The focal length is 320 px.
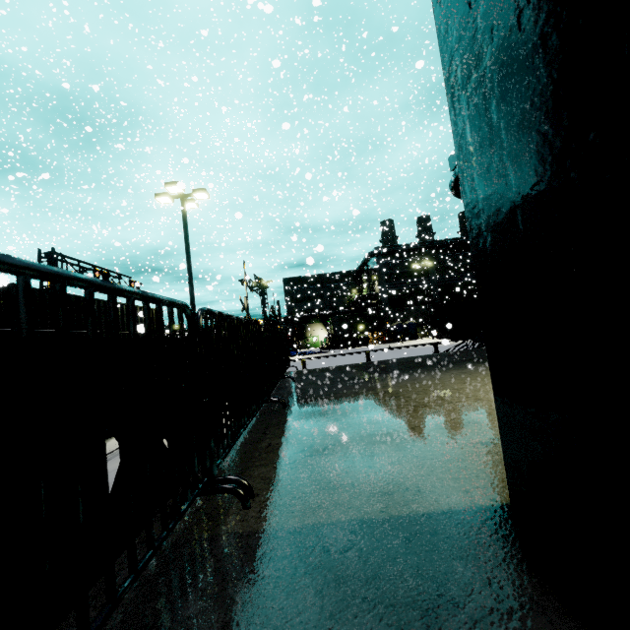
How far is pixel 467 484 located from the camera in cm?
144

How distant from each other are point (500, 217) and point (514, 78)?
1.25 ft

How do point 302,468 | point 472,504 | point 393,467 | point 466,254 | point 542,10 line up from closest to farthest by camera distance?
point 542,10, point 472,504, point 393,467, point 302,468, point 466,254

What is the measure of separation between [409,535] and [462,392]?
7.97 ft

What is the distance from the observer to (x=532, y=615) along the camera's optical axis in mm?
785

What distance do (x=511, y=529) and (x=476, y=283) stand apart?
89 cm

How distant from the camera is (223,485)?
147 cm

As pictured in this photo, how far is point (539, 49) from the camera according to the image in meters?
0.80

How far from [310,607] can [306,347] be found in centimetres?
6360

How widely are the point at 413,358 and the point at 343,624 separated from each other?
653 cm

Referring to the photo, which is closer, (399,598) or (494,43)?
(399,598)

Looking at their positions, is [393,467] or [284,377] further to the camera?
[284,377]

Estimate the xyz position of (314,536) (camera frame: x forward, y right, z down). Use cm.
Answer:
(120, 0, 84)

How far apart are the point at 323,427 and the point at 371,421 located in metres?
0.40

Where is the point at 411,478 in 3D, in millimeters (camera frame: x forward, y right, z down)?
(1555, 479, 809)

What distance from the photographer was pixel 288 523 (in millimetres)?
1306

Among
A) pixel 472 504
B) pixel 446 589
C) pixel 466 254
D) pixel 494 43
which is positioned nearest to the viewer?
pixel 446 589

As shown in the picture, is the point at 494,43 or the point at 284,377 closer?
the point at 494,43

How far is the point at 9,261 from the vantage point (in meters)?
0.60

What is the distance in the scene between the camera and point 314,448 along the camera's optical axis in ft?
7.03

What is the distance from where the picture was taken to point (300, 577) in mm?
1002

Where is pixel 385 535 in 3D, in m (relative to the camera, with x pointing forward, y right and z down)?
(1.15, 0.26, 0.81)

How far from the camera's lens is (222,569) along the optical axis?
1.08 meters
